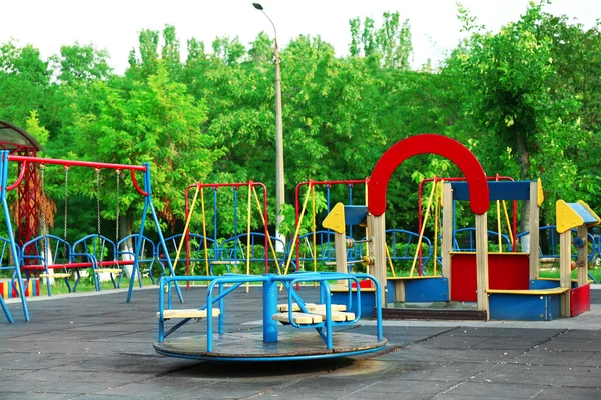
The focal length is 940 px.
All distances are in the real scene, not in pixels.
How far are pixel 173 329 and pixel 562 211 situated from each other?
5.74 m

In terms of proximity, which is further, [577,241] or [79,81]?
[79,81]

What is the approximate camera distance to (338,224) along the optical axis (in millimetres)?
12734

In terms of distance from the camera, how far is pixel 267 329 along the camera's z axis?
8633 millimetres

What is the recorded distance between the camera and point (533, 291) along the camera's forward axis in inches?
466

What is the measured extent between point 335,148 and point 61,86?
17.9 metres

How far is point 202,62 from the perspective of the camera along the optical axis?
167 ft

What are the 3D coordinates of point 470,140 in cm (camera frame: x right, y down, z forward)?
(484, -170, 2689)

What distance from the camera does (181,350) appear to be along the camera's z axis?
8000mm

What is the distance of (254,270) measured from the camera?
25.1 meters

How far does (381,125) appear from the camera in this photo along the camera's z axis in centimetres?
4416

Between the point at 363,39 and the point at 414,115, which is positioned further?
the point at 363,39

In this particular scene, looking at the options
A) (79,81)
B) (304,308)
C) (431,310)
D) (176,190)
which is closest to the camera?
(304,308)

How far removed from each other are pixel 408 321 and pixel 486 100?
560 inches

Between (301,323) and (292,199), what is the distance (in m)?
38.1

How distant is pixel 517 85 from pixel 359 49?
37.2 m

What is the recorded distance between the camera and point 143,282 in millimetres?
26469

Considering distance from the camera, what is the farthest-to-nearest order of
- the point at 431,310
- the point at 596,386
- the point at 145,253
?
1. the point at 145,253
2. the point at 431,310
3. the point at 596,386

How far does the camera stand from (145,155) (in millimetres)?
37188

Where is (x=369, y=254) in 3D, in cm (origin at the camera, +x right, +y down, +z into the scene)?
(94, 75, 1288)

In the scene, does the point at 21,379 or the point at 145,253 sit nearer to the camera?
the point at 21,379

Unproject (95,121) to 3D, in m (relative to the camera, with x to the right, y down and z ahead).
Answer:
(-8.58, -3.29, 39.47)

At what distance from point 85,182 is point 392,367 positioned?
32.2m
